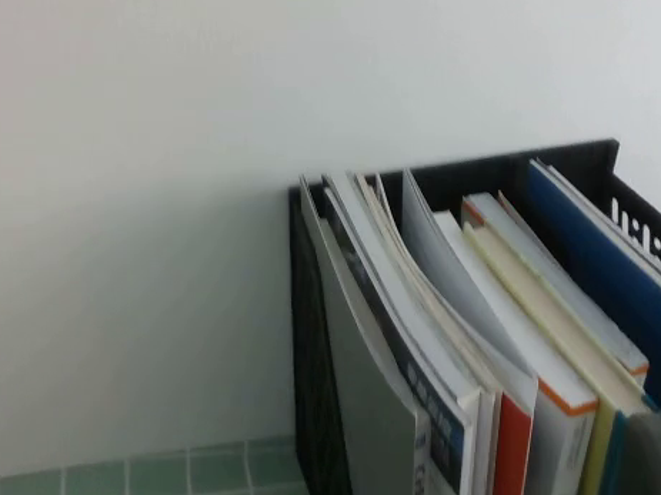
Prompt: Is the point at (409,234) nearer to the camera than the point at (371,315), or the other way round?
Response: The point at (371,315)

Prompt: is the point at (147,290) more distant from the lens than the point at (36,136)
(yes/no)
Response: Yes

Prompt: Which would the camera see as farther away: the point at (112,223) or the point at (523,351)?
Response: The point at (112,223)

